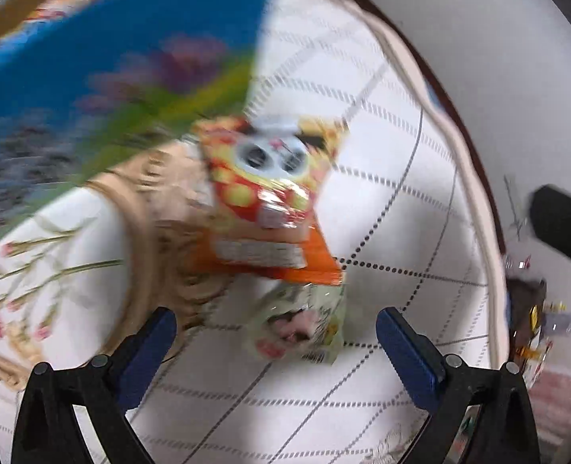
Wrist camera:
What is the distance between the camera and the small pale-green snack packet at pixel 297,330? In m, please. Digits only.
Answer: 0.128
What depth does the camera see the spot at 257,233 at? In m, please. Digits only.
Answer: 0.127
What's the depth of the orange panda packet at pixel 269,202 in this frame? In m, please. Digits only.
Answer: 0.125
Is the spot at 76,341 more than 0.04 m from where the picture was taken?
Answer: yes
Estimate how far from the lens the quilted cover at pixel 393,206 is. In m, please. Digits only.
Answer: 0.142
